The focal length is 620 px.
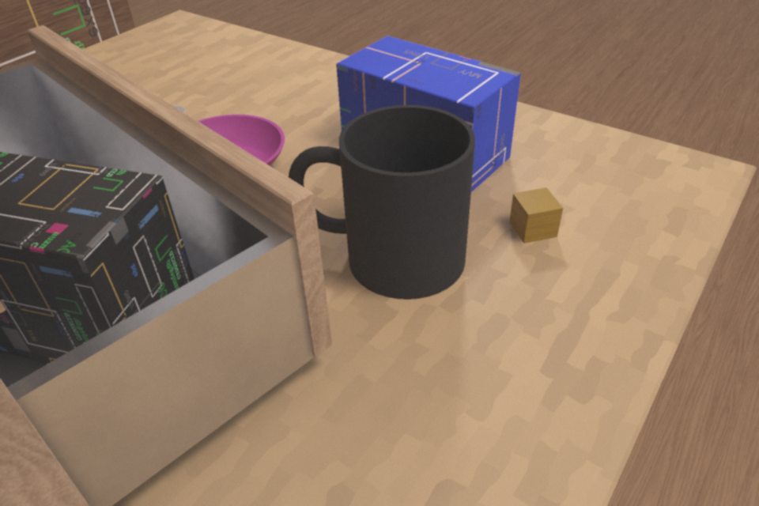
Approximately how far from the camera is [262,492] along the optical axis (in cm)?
29.0

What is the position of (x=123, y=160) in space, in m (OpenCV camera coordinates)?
(-0.157, -0.056, 0.378)

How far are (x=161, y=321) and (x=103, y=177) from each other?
0.101 m

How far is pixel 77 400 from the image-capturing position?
0.231m

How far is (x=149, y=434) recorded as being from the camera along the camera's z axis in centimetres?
26.8

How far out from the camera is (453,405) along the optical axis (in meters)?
0.323

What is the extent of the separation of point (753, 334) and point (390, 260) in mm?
1527

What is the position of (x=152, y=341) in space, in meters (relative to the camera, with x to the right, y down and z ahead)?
(-0.090, 0.035, 0.244)

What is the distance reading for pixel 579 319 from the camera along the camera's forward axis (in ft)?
1.200

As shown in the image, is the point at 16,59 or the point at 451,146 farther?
the point at 16,59

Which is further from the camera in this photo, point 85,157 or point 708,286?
point 708,286

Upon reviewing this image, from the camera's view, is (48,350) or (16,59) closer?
(48,350)

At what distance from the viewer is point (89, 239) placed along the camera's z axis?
0.875ft

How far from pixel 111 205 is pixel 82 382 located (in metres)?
0.091

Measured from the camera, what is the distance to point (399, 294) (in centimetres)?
38.0

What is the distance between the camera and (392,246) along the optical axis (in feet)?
1.166

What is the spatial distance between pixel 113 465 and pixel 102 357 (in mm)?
59
